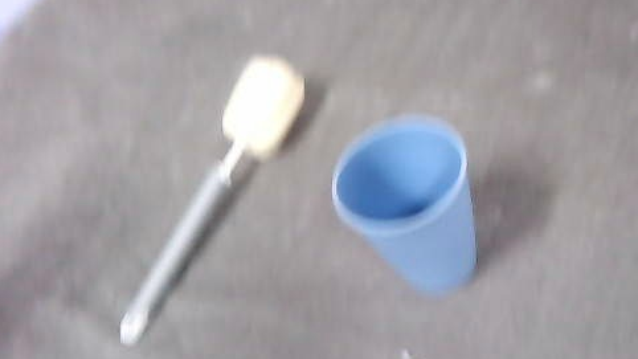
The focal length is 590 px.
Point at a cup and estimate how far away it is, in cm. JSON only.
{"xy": [410, 198], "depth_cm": 40.4}
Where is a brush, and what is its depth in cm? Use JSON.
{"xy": [211, 203], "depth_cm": 52.1}
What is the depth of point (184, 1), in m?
0.705
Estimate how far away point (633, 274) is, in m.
0.390
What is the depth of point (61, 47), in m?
0.727
